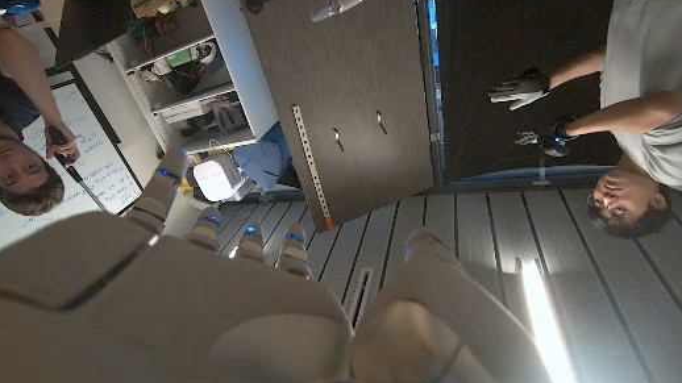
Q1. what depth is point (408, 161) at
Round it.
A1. About 191 centimeters

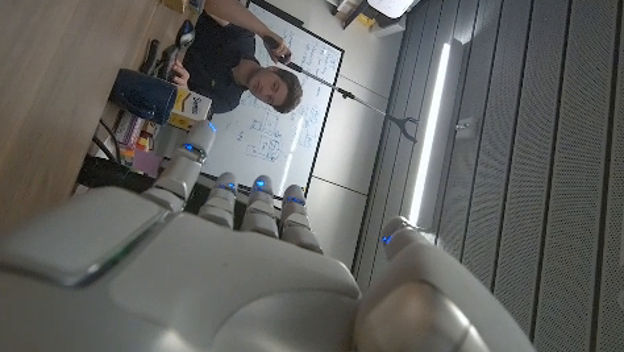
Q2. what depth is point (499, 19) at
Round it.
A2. About 174 centimeters

